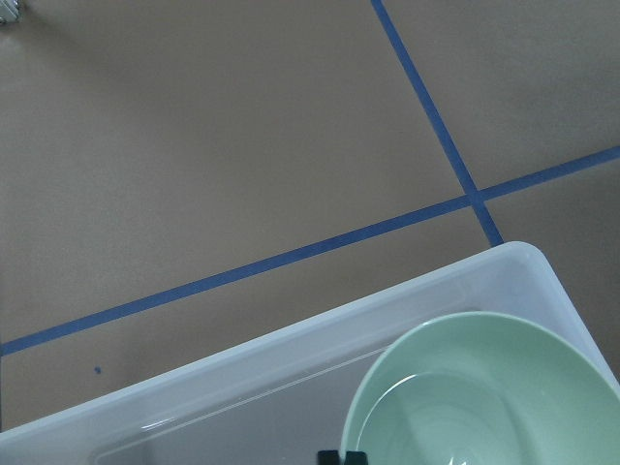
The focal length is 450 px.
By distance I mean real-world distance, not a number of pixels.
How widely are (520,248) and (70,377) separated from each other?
12.73 inches

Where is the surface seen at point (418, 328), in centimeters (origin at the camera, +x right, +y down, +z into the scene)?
(4.8, 4.2, 20.3)

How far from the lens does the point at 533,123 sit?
37.3 cm

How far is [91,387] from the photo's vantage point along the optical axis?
0.33 metres

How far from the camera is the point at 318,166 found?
1.250ft

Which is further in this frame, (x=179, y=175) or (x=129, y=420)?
(x=179, y=175)

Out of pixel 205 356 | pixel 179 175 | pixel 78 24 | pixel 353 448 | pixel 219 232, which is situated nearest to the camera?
pixel 353 448

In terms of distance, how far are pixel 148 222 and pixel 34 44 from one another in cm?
26.4

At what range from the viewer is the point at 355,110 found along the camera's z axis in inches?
15.64

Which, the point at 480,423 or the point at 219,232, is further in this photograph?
the point at 219,232

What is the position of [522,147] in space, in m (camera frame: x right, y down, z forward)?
(0.173, -0.071, 0.366)

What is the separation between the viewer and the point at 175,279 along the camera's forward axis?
1.174ft

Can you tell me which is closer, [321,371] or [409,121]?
[321,371]

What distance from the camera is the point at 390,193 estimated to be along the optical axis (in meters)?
0.36

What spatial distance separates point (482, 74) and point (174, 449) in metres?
0.39

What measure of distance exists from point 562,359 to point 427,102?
25.6 cm

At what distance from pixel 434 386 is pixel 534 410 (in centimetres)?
4.7

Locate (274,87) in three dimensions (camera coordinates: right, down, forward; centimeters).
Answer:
(-3.3, -13.6, 41.7)

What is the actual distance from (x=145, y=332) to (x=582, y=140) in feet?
1.24

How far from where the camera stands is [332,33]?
433mm

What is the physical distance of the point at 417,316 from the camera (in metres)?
0.30

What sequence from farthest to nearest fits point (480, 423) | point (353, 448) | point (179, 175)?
point (179, 175)
point (480, 423)
point (353, 448)

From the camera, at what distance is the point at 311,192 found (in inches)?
14.67
